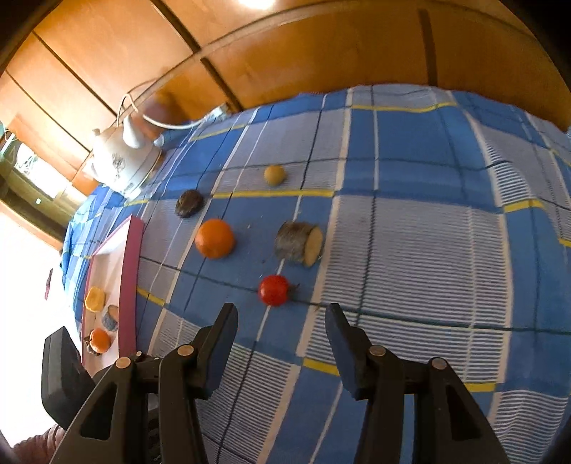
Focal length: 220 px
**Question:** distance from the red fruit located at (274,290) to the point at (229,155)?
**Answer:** Around 235 millimeters

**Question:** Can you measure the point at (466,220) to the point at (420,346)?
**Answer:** Around 114 millimeters

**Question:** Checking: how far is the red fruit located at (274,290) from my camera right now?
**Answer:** Around 169 millimeters

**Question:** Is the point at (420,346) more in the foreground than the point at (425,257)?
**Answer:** Yep

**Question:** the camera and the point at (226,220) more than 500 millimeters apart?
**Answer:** Nope

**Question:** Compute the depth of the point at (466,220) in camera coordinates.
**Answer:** Around 139 millimeters

